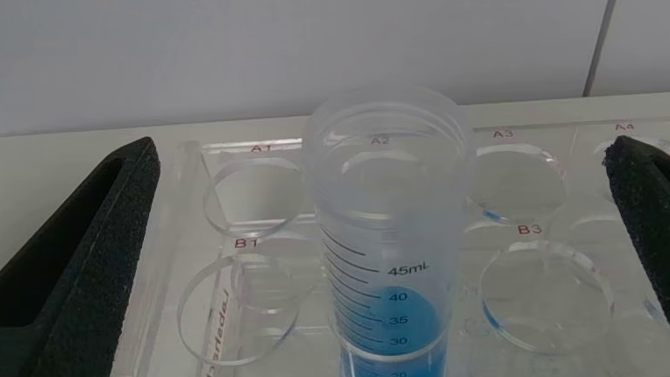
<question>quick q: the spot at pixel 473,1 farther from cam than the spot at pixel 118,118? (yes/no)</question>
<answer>No.</answer>
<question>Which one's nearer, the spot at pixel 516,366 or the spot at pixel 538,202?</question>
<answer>The spot at pixel 516,366.</answer>
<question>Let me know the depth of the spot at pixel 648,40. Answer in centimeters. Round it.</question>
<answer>28 cm.</answer>
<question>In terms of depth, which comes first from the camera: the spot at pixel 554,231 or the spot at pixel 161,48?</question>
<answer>The spot at pixel 554,231.</answer>
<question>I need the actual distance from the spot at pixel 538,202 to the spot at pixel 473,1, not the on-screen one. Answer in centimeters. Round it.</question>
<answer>10 cm.</answer>
